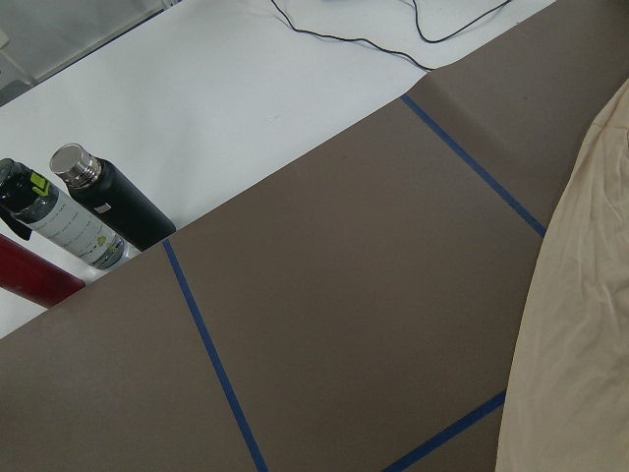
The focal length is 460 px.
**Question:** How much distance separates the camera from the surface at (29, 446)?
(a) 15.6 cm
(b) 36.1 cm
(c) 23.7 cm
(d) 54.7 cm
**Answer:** (d) 54.7 cm

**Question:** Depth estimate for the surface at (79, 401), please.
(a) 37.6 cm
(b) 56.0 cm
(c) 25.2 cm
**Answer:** (b) 56.0 cm

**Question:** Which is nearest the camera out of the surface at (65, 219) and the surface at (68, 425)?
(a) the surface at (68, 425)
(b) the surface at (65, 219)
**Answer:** (a) the surface at (68, 425)

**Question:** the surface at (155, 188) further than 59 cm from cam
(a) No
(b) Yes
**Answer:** (b) Yes

